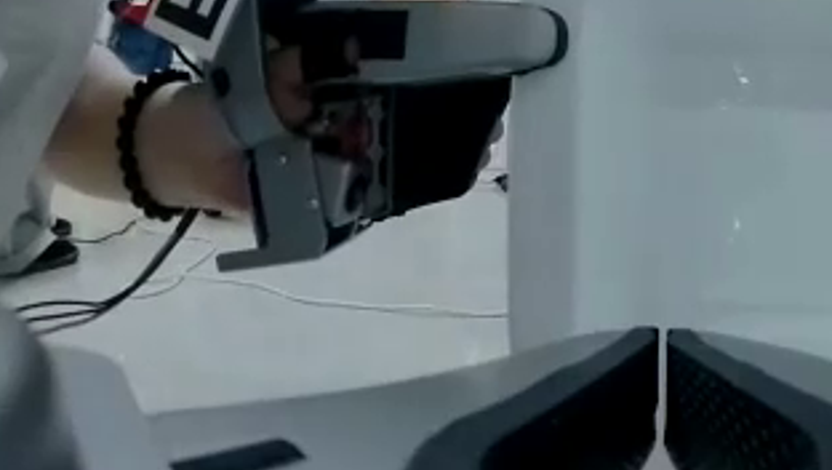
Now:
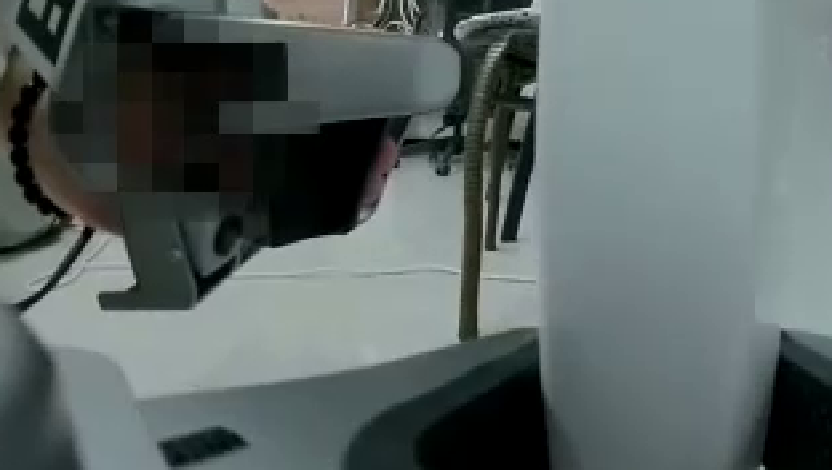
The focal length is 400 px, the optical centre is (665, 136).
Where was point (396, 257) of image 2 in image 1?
[497, 296]
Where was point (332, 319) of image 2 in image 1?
[420, 365]
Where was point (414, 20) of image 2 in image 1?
hidden
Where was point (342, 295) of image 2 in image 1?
[436, 336]
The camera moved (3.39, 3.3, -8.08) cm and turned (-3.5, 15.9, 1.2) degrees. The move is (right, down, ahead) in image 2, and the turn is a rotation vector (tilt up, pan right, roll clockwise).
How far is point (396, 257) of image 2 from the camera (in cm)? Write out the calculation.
In image 1: (497, 296)
Lens distortion: too large to triangulate
Estimated depth ~ 68.1 cm
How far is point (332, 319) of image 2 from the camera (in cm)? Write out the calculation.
In image 1: (420, 365)
Lens distortion: too large to triangulate
Estimated depth ~ 43.7 cm
